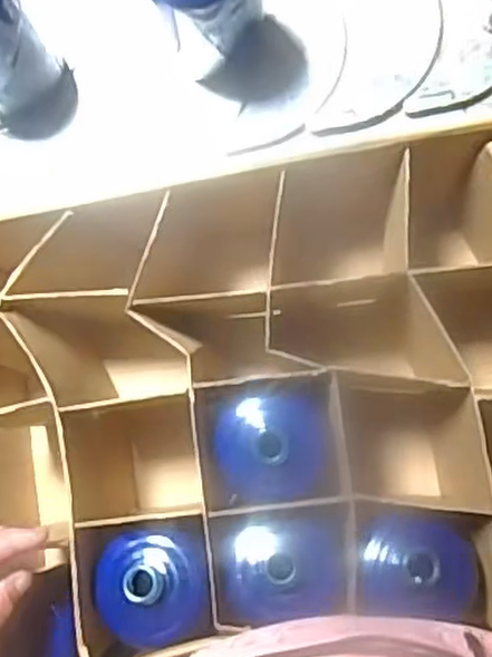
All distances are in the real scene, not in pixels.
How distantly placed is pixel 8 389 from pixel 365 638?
367mm

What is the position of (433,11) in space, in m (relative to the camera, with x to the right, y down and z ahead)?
(0.149, -0.252, 0.628)

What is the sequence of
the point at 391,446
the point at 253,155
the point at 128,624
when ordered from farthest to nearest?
1. the point at 391,446
2. the point at 253,155
3. the point at 128,624

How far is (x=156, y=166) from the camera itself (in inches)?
25.13

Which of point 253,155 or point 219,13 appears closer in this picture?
point 219,13

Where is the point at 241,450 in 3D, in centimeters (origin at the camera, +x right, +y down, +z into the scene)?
(-0.3, 8.6, 56.0)

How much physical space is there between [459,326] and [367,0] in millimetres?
289

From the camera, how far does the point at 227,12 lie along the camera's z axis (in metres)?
0.546

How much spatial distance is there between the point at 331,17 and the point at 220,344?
0.283 meters

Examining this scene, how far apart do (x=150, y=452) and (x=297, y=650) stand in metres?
0.312

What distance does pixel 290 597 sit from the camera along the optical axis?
53.5 cm

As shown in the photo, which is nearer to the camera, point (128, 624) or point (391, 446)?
point (128, 624)

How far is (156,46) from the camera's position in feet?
2.133

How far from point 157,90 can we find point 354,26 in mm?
167

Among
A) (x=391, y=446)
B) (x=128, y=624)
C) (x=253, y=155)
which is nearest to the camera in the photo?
(x=128, y=624)

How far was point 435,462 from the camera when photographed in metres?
0.686

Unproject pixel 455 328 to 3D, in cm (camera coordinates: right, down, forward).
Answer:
(18.6, 0.0, 71.3)

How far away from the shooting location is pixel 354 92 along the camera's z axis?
62.9 cm

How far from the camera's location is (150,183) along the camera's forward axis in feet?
2.095

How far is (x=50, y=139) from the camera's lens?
25.48 inches

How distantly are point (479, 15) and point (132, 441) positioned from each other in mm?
456

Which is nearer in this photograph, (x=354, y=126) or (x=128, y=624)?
(x=128, y=624)

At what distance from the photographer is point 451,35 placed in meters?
0.625
